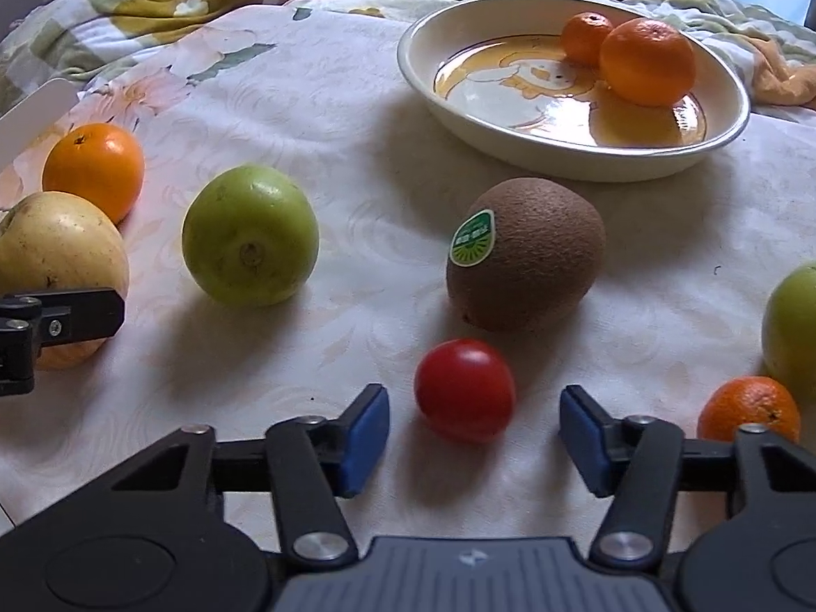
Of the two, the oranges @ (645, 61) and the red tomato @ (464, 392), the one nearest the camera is the red tomato.
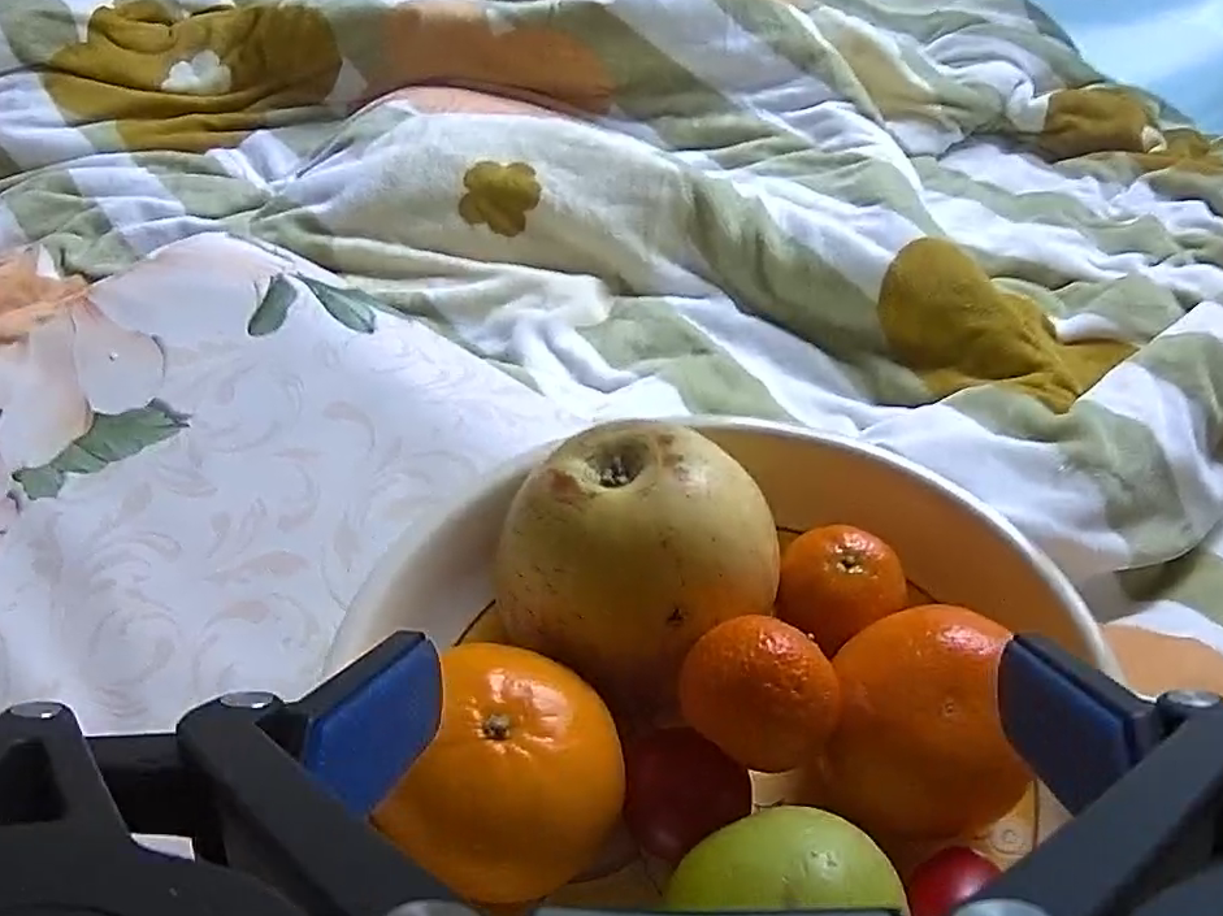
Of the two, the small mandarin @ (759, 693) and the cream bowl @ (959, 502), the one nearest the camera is the small mandarin.
